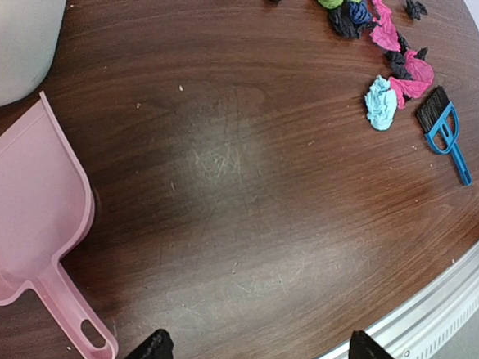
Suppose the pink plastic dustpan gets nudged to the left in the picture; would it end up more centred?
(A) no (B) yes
A
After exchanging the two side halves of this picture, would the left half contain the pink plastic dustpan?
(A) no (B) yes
A
